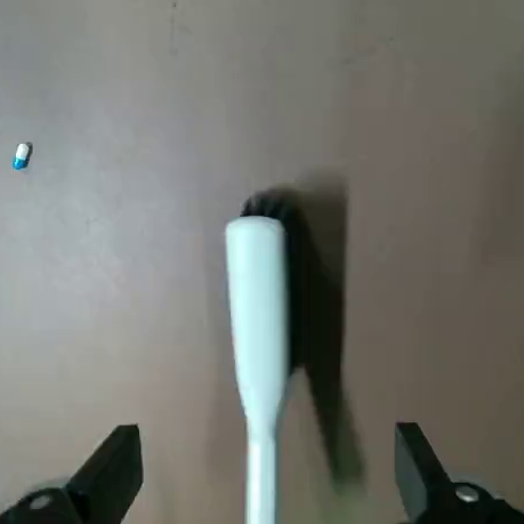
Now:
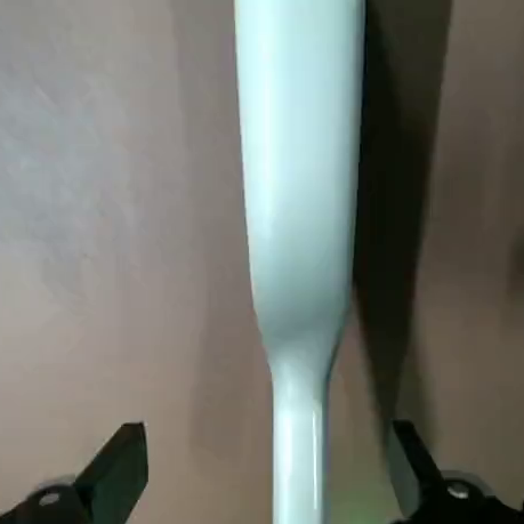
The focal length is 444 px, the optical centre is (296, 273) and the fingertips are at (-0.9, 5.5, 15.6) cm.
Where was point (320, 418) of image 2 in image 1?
[273, 449]
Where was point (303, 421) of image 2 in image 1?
[264, 451]
